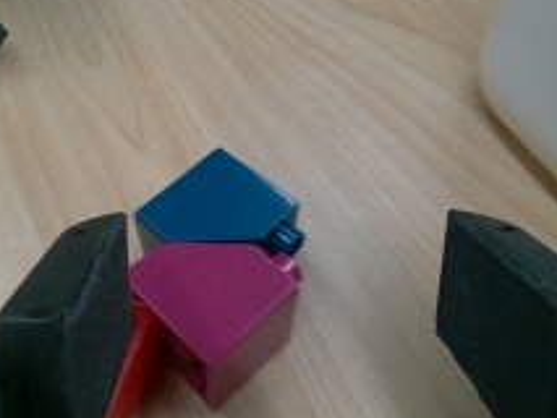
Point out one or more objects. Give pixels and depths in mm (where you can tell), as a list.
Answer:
- red block [124, 385]
- blue block [218, 205]: 143 mm
- magenta block [215, 320]: 124 mm

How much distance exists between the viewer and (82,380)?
0.235ft

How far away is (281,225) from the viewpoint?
14.3 centimetres

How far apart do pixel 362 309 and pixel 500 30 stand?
99 millimetres

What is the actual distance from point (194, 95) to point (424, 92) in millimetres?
87

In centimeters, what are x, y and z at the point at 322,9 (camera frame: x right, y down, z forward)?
(1.9, -8.6, 24.7)

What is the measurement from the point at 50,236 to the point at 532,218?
0.15 metres

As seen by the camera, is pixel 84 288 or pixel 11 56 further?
pixel 11 56

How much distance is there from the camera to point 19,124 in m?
0.20

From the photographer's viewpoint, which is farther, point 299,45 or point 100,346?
point 299,45

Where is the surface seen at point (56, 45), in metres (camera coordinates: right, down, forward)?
(-0.091, -0.067, 0.225)

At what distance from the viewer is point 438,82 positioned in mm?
223

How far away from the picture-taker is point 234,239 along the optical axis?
138 millimetres

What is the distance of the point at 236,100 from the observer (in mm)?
211

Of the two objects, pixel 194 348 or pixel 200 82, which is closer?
pixel 194 348

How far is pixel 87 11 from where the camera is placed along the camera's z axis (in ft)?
0.79

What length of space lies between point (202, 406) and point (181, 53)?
0.14 m

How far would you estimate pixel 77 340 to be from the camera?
0.07 m
